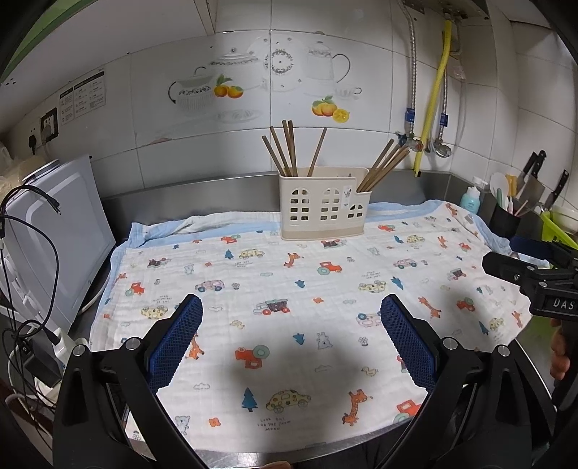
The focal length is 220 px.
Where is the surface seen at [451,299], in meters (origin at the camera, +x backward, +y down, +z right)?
(-0.319, 0.121, 0.294)

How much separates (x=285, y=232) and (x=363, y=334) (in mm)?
268

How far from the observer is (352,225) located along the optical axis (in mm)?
483

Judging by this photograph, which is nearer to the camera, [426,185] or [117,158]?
[117,158]

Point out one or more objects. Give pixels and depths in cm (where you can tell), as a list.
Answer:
- cloth-covered counter [365, 438]
- white microwave [54, 235]
- printed cloth [275, 281]: 37.4 cm
- cream utensil holder [324, 204]: 43.9 cm

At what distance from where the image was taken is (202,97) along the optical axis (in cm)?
39.9

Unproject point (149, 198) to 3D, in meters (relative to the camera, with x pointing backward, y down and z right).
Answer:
(-0.460, -0.084, -0.346)

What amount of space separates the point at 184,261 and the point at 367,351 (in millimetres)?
368

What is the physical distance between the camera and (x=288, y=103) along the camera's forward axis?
0.45m

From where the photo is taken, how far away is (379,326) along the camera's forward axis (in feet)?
0.96

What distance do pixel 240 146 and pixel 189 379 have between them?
472mm

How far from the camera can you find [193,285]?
1.175 feet

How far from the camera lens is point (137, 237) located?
0.46 metres

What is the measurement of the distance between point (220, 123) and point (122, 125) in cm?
25.3

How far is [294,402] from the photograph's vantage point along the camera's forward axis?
0.20m

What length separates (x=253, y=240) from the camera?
478 mm

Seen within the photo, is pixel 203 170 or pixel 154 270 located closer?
pixel 154 270

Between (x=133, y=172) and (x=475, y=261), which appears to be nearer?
(x=475, y=261)
